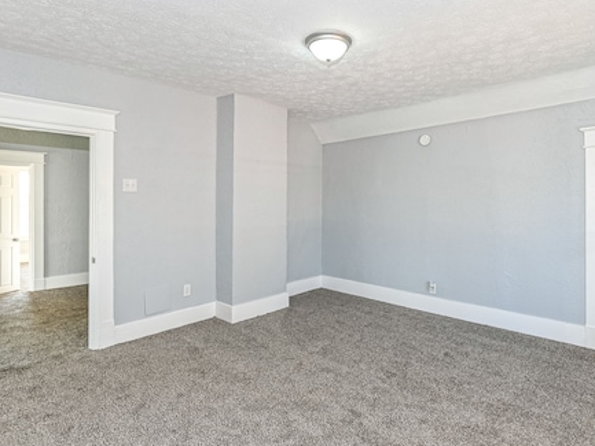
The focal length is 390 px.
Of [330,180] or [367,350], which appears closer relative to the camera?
[367,350]

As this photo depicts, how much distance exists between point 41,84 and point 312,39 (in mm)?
2342

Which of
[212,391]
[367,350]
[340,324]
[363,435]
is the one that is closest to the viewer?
[363,435]

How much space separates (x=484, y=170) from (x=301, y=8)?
297 cm

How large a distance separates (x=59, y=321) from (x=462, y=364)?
4.28 meters

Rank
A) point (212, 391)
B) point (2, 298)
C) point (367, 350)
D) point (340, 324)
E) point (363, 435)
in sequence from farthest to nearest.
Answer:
point (2, 298), point (340, 324), point (367, 350), point (212, 391), point (363, 435)

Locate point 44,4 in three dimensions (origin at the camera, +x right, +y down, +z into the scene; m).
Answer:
(-1.53, -1.33, 2.38)

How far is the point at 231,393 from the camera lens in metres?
2.95

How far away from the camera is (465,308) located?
4542mm

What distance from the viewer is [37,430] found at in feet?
8.33

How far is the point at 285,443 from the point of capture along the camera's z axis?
2364mm

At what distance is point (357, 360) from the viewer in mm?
3494

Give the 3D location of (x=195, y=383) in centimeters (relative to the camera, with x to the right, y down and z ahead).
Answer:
(-77, 121, 311)

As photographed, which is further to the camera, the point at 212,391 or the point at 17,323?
the point at 17,323

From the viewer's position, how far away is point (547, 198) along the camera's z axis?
3.85m

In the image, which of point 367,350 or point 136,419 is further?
point 367,350

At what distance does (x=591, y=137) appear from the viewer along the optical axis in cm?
351

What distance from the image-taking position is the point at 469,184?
4.45 meters

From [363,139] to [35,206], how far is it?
513cm

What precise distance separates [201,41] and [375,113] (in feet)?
8.99

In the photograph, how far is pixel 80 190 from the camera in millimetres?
6520

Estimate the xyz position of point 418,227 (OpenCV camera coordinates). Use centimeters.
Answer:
(157, 4, 498)

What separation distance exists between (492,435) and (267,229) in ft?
10.2
